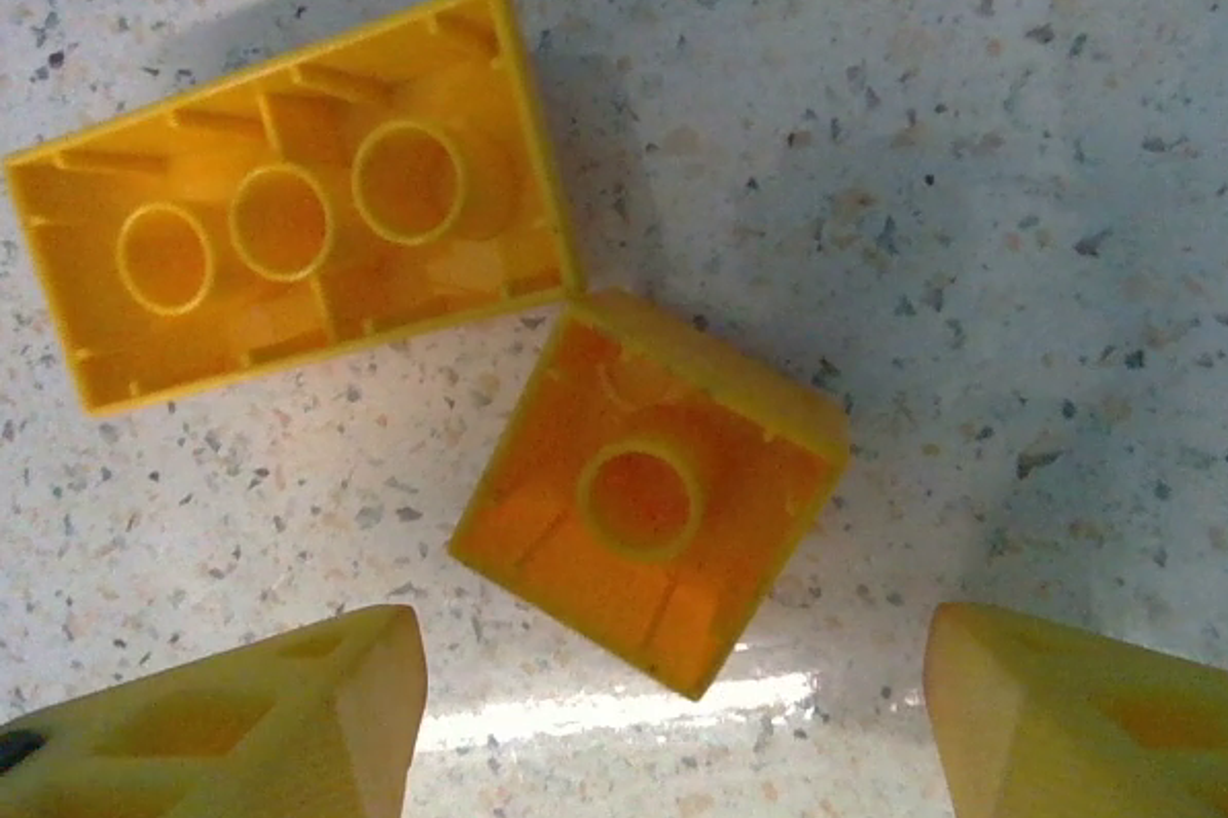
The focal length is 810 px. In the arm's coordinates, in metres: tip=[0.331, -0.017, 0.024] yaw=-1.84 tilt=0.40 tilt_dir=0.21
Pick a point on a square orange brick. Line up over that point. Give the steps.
Square orange brick: at (648, 494)
Where the gripper would land: (673, 646)
Error right in the image ≈ -0.001 m
Error up in the image ≈ 0.019 m
Image right, in the arm's axes = (cos(yaw), sin(yaw)) = (cos(-1.84), sin(-1.84)) = (-0.266, -0.964)
Image up, in the arm's axes = (-sin(yaw), cos(yaw)) = (0.964, -0.266)
Move = error right × image right + error up × image up = -0.001 × (-0.266, -0.964) + 0.019 × (0.964, -0.266) = (0.019, -0.004) m
New position = tip + move = (0.331, -0.017) + (0.019, -0.004) = (0.350, -0.021) m
Length of the move = √(0.019² + (-0.004)²) = 0.019 m
Lined up before the move (within 0.02 m)? 0.019 < 0.02, so yes
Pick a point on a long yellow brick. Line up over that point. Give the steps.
Long yellow brick: at (289, 206)
Where the gripper would land: (673, 646)
Error right in the image ≈ -0.042 m
Error up in the image ≈ 0.052 m
Image right, in the arm's axes = (cos(yaw), sin(yaw)) = (cos(-1.84), sin(-1.84)) = (-0.266, -0.964)
Image up, in the arm's axes = (-sin(yaw), cos(yaw)) = (0.964, -0.266)
Move = error right × image right + error up × image up = -0.042 × (-0.266, -0.964) + 0.052 × (0.964, -0.266) = (0.061, 0.027) m
New position = tip + move = (0.331, -0.017) + (0.061, 0.027) = (0.392, 0.010) m
Length of the move = √(0.061² + 0.027²) = 0.067 m
Lined up before the move (within 0.02 m)? 0.067 ≥ 0.02, so no
